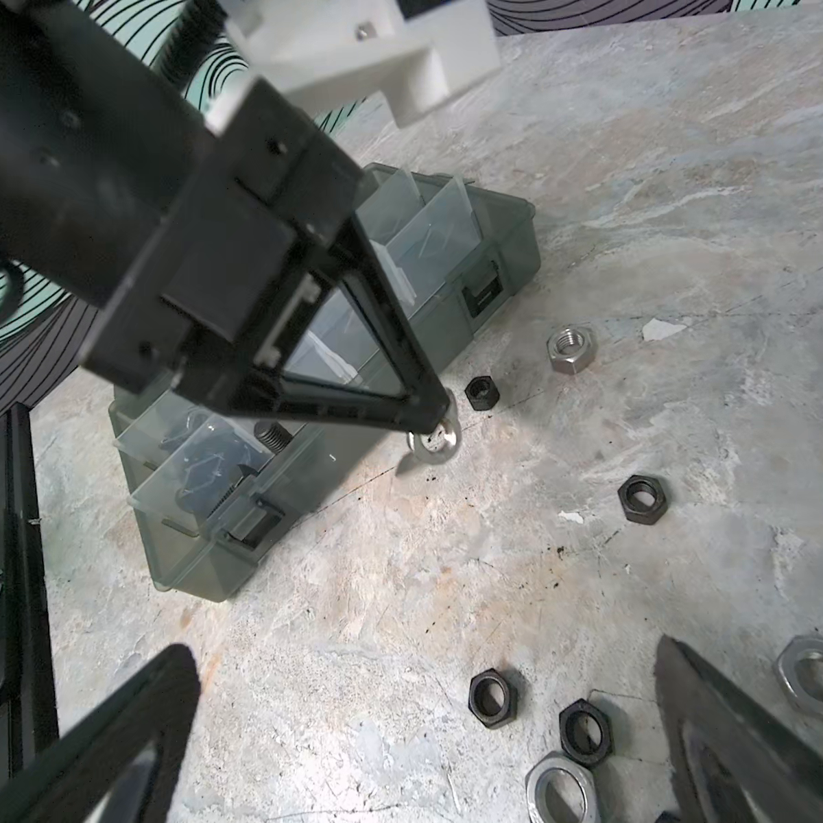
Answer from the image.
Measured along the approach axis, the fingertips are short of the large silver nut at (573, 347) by 18.8 cm.
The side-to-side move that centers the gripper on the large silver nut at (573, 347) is 9.1 cm to the right.
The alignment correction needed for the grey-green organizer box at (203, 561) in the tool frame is 11.4 cm to the left and 9.4 cm down.
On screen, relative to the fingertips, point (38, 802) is lower.
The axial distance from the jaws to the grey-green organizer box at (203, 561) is 12.5 cm.
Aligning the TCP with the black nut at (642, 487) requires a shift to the right.
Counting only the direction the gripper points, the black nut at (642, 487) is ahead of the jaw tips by 10.8 cm.
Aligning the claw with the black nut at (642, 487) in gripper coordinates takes 10.2 cm to the right and 3.8 cm down.
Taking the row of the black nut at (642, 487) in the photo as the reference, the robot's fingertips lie below it.
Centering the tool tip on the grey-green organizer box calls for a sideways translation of 11.4 cm to the left.
